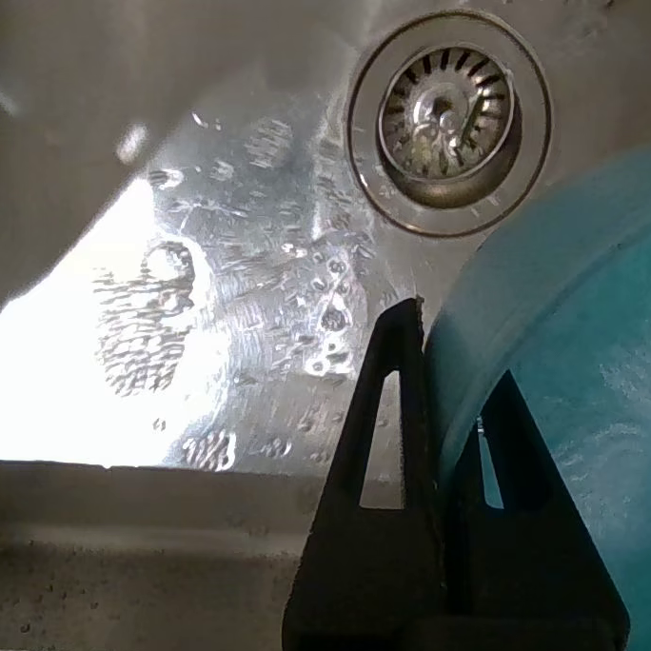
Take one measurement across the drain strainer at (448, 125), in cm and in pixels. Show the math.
Physical size: about 10.9 cm
Edges: (350, 125), (547, 125)
Size in the image = 547 - 350 = 197 px
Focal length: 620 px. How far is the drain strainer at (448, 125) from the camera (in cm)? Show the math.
Distance = focal length * physical size / size in the image = 620 * 10.9 / 197 = 34.3 cm
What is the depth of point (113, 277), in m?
0.320
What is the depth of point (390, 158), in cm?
32.9
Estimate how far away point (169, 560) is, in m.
0.347
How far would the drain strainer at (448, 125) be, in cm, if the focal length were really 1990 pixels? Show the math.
Distance = focal length * physical size / size in the image = 1990 * 10.9 / 197 = 110.1 cm
